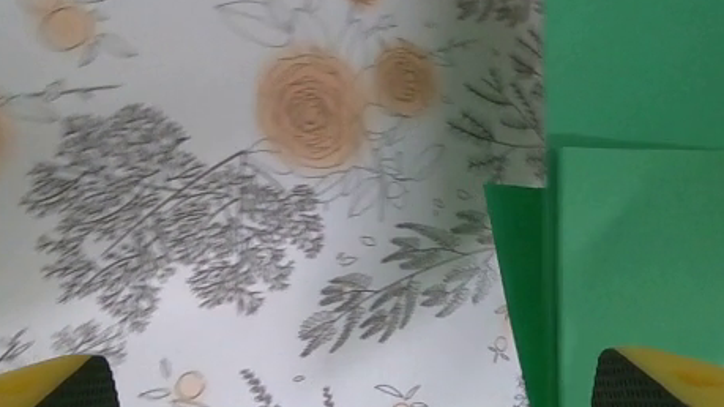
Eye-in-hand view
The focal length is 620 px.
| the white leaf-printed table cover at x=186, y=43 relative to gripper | 0.048 m left, 0.022 m up, 0.109 m forward |
